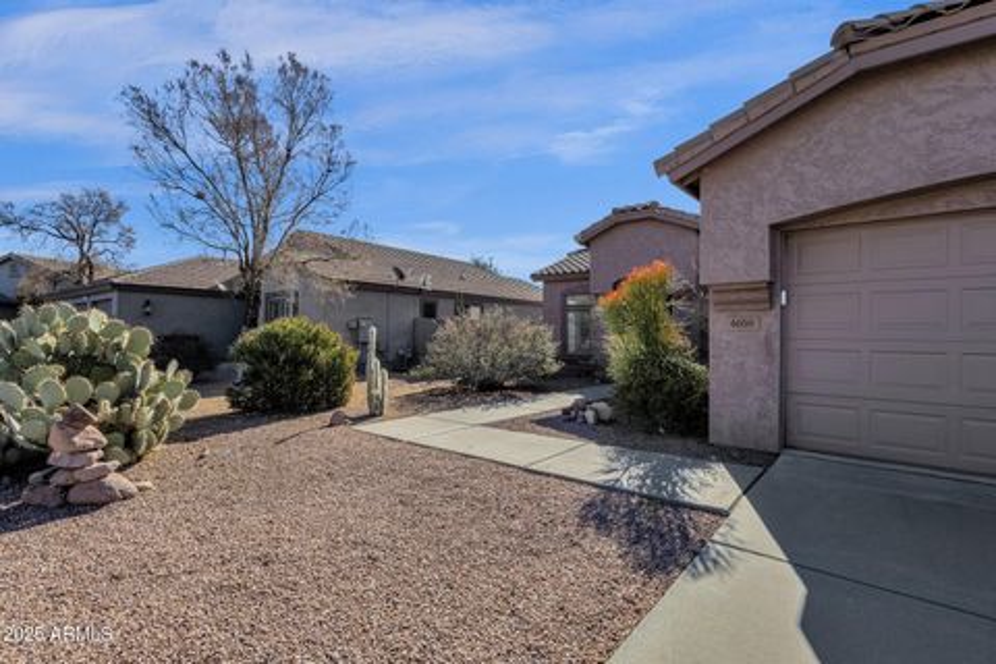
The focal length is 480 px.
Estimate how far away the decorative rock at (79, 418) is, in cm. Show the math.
Edges: (61, 418), (95, 418)
True size ≈ 33.0 cm
Size in pixels = 95 - 61 = 34 px
Depth = focal length × true size / size in pixels = 480 × 33.0 / 34 = 465.9 cm
